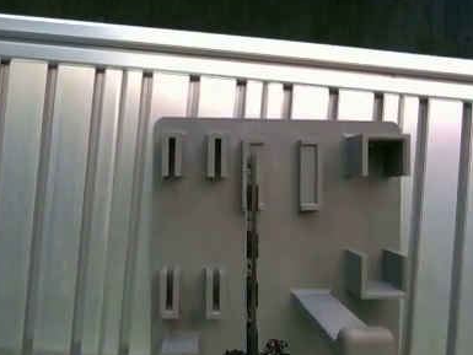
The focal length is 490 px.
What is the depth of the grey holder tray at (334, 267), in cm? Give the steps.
Real span ≈ 20.0 cm
Edge pixels: (152, 252), (405, 257)
Apparent span = √((405 - 152)² + (257 - 252)²) = 253 px
Distance from the camera = focal length · real span / apparent span = 490 · 20.0 / 253 = 38.7 cm
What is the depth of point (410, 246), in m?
0.415
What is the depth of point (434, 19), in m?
1.267
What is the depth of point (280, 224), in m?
0.403
